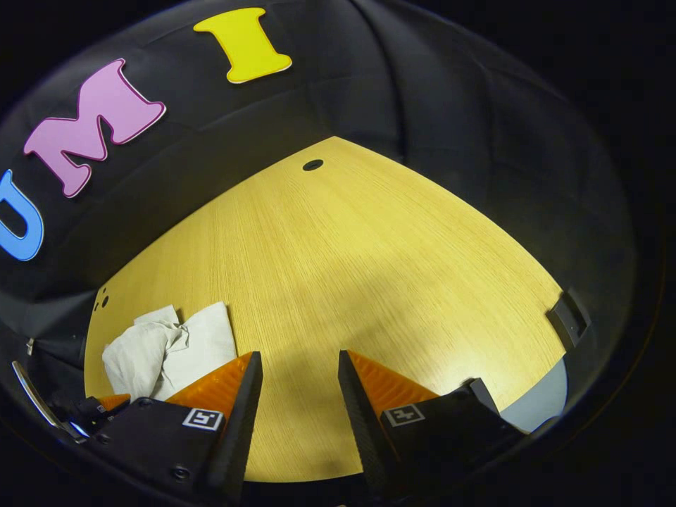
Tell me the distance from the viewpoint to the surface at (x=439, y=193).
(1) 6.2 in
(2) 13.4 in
2
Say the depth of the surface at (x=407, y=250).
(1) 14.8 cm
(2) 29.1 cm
2
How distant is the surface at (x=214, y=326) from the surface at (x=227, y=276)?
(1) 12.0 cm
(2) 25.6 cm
1
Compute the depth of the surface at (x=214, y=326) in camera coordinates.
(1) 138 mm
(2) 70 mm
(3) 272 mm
3
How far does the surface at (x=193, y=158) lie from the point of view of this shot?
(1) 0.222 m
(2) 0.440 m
2
